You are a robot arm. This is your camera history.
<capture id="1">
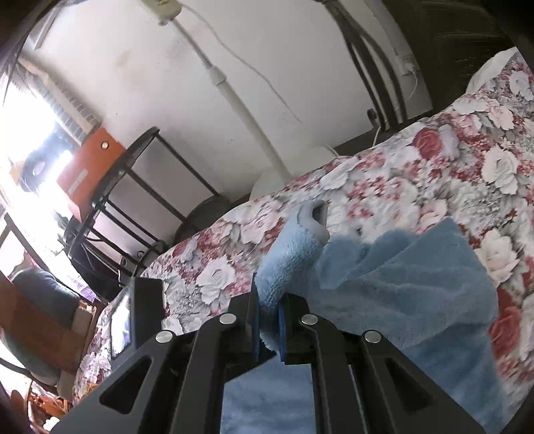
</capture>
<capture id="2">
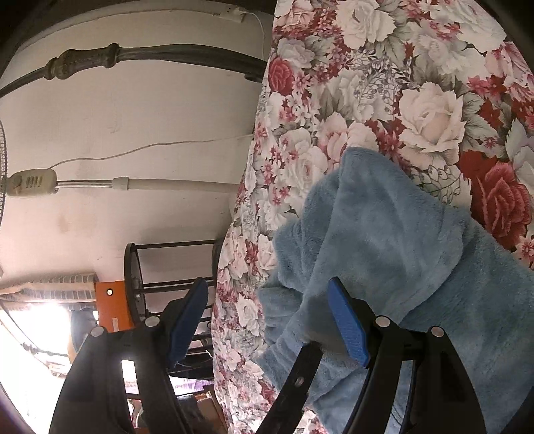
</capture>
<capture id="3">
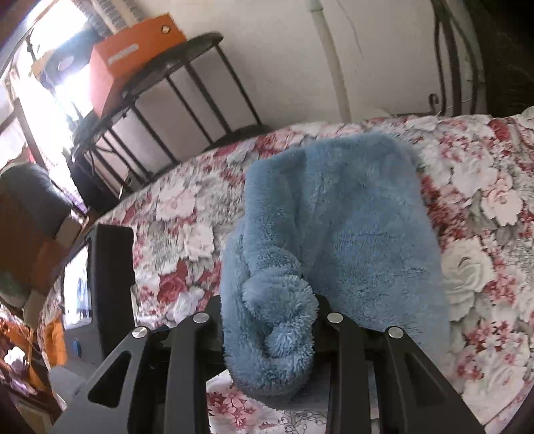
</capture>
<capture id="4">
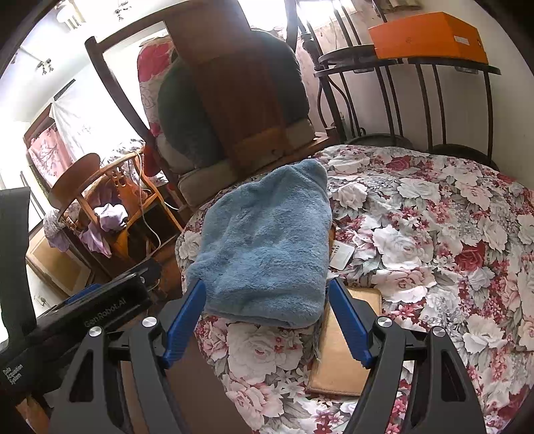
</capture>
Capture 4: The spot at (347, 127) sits 107.1 cm from the camera.
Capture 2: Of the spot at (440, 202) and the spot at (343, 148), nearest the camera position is the spot at (440, 202).
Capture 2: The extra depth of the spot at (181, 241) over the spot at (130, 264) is 25.9 cm.
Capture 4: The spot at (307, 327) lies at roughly 26.6 cm from the camera.
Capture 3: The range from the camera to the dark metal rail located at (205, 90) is 45.1 cm.
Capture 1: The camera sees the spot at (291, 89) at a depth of 59.3 cm.
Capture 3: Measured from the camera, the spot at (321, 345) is 6.8 cm away.
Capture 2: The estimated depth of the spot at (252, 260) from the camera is 40.2 cm.
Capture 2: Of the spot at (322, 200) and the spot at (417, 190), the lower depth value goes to the spot at (417, 190).
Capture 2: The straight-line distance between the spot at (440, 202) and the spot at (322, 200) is 12.7 cm.
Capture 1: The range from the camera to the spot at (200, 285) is 39.4 cm.
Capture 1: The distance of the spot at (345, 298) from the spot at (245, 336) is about 8.6 cm.
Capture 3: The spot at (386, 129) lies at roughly 31.5 cm from the camera.
